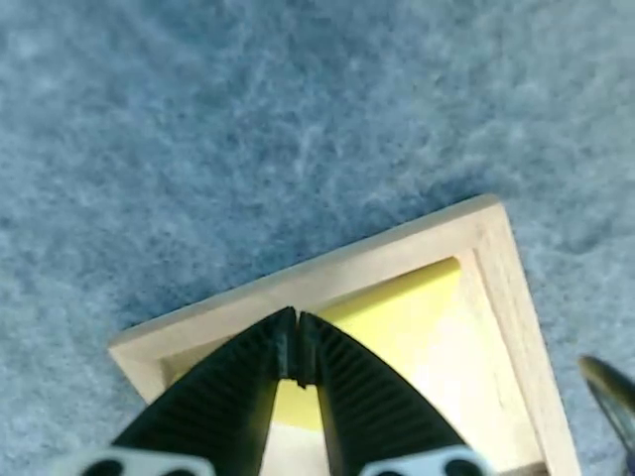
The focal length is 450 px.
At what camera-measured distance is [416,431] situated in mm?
84

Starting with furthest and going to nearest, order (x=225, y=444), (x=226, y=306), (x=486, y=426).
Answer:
(x=486, y=426), (x=226, y=306), (x=225, y=444)

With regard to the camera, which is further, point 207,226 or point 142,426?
point 207,226

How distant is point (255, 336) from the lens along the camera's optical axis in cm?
10.8

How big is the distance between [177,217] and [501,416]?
12.2 centimetres

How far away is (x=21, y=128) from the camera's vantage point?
0.115 m

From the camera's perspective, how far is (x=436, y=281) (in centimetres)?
12.2

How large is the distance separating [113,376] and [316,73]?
11.7cm

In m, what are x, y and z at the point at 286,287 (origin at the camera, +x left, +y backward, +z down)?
(0.012, -0.126, 0.014)

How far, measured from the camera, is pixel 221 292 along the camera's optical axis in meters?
0.135

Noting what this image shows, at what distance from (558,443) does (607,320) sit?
0.046 m

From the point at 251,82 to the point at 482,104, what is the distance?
0.186 feet

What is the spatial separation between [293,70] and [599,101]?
0.245 ft

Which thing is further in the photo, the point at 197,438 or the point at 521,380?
the point at 521,380

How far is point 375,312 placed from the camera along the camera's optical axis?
126 millimetres

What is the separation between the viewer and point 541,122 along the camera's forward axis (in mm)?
111

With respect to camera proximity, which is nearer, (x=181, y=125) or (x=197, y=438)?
(x=197, y=438)

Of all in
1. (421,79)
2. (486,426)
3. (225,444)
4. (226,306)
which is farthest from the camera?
(486,426)

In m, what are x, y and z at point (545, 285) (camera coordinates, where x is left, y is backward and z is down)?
(-0.063, -0.130, 0.013)

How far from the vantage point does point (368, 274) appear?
4.85 inches

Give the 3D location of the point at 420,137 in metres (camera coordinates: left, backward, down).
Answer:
(-0.023, -0.114, -0.026)

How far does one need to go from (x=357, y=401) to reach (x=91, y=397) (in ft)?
0.353

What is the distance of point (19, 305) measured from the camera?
0.138 m
